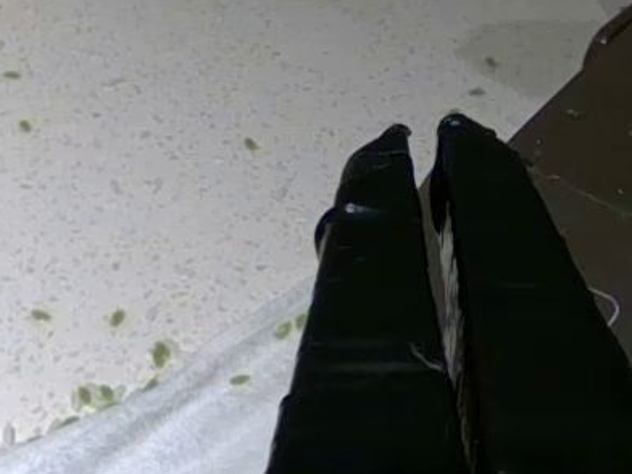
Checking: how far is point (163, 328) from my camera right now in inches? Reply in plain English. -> 16.6 inches, roughly.
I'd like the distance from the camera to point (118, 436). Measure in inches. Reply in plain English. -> 14.9 inches from the camera.
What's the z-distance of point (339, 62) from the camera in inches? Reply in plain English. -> I'd say 22.0 inches.
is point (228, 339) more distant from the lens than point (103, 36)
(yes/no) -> No.
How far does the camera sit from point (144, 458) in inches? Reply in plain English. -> Maybe 14.7 inches.
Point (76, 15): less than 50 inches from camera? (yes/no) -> Yes.
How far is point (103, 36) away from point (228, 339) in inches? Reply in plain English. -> Just about 9.2 inches.
